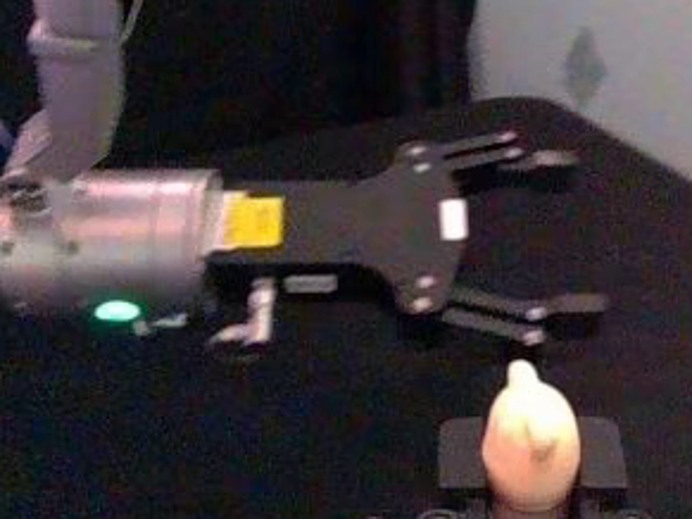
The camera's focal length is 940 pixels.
* **nearest to cam (the stirring spoon at x=526, y=439|the point at x=678, y=101):** the stirring spoon at x=526, y=439
* **depth of the point at x=464, y=60:** 1.00m
* **depth order the point at x=238, y=36 vs the point at x=662, y=124 - farther:** the point at x=238, y=36
* **the point at x=412, y=308 z-depth:** 0.34m
* **the point at x=583, y=179 z distance from camera:** 0.70m
